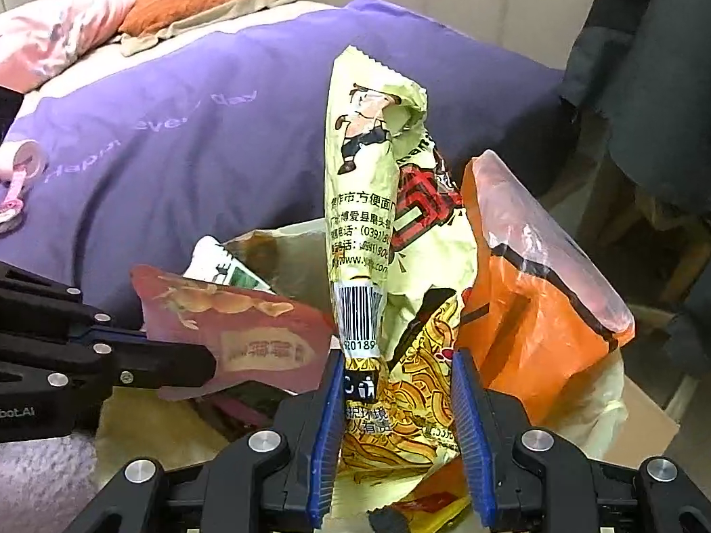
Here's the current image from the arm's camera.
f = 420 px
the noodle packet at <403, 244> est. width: 1.6 inches
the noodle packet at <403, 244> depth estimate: 5.0 inches
